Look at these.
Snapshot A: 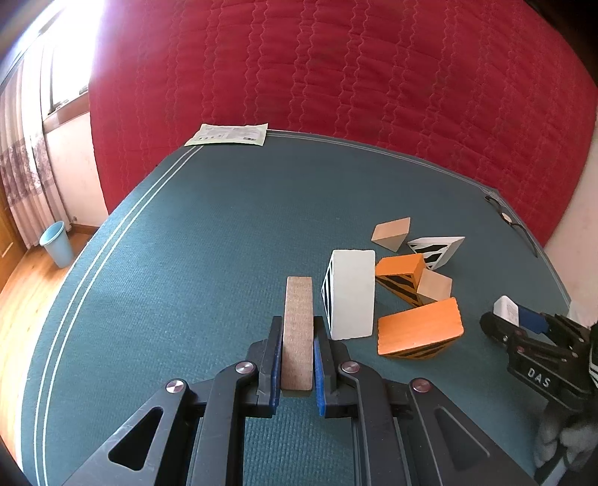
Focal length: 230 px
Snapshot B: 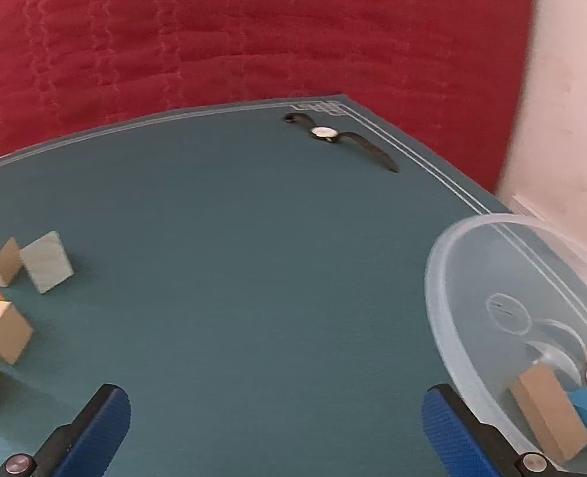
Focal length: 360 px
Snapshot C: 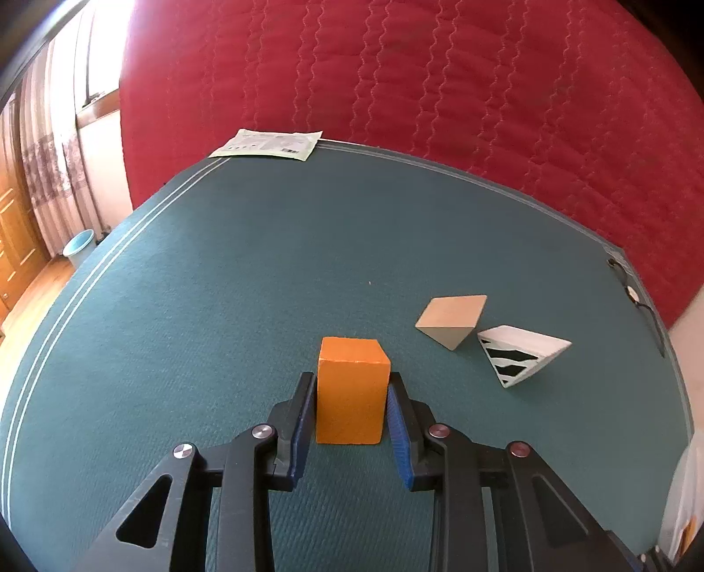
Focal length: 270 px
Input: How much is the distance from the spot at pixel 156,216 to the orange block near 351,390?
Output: around 25.1 cm
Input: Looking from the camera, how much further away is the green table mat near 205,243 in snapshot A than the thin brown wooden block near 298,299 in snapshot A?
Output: around 7.6 cm
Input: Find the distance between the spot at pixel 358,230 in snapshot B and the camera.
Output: around 27.9 cm
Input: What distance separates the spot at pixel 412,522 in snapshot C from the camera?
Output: around 9.3 cm
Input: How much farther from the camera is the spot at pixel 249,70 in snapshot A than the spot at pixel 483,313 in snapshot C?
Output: 16.8 cm
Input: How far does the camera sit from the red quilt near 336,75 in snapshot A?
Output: around 35.0 cm
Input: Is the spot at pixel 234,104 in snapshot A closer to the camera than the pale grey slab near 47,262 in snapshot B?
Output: no
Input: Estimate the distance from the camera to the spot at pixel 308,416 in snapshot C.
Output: around 9.3 cm
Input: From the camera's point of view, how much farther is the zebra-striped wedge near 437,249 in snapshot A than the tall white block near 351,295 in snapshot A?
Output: around 4.2 cm
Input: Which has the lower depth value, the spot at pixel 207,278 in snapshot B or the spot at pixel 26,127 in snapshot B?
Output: the spot at pixel 207,278 in snapshot B
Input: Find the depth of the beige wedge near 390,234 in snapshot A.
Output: around 20.6 cm
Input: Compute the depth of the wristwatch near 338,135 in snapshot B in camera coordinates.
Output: around 40.8 cm
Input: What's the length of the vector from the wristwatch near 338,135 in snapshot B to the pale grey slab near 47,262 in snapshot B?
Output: around 32.9 cm
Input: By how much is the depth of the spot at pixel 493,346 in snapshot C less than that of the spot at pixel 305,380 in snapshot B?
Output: 2.5 cm
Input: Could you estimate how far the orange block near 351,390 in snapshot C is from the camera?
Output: around 11.0 cm
